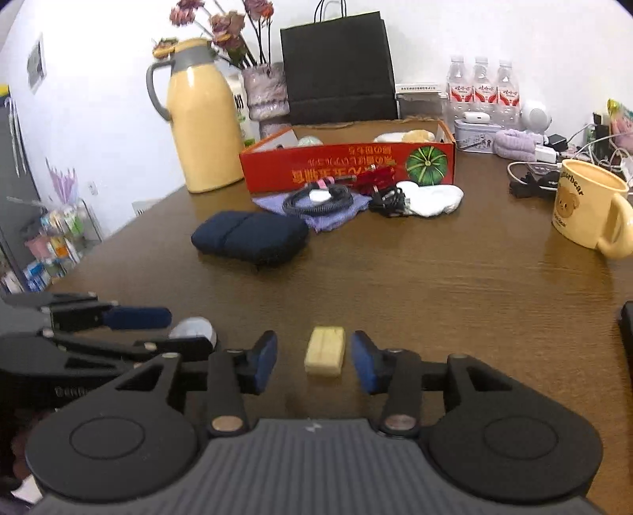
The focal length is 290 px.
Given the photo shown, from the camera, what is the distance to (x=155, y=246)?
0.378 meters

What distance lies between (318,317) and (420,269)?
0.332ft

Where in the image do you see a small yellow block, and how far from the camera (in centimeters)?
(325,350), 18.0 centimeters

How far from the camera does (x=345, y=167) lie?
40.3 cm

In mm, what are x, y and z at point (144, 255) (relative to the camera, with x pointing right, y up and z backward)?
(-239, 15, -360)

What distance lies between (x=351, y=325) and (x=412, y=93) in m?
0.527

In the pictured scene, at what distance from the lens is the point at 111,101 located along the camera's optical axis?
90.9cm

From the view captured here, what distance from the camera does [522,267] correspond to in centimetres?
22.6

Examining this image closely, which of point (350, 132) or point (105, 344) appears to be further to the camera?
point (350, 132)

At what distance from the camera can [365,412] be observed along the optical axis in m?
0.152

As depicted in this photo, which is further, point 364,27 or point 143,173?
point 143,173

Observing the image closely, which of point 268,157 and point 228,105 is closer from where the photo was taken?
point 268,157

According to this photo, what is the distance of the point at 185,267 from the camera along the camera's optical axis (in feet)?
1.030

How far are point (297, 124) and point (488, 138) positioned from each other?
0.452 meters

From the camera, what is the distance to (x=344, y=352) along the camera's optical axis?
0.190 meters

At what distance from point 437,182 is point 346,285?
230 mm

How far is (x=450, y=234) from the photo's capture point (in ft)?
0.942

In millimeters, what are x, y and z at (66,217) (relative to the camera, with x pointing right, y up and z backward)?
(-1436, 277, -1219)
